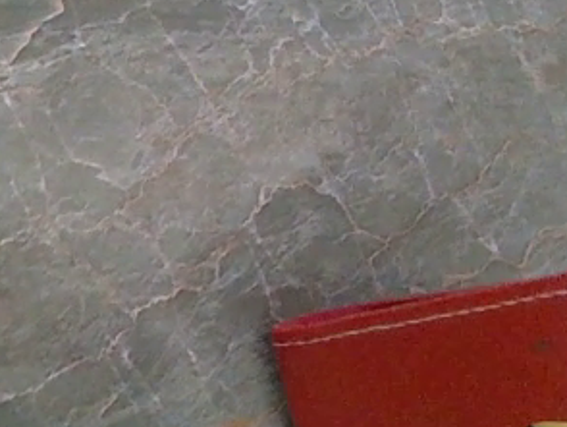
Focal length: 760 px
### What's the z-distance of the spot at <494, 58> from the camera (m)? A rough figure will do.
0.20 metres

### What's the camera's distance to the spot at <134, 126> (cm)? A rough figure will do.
15 centimetres

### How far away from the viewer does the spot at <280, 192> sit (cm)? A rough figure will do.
17 centimetres

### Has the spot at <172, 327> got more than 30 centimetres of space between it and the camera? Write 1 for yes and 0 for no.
0

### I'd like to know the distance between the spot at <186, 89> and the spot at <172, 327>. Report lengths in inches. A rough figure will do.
2 inches

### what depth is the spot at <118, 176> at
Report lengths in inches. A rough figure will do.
6 inches

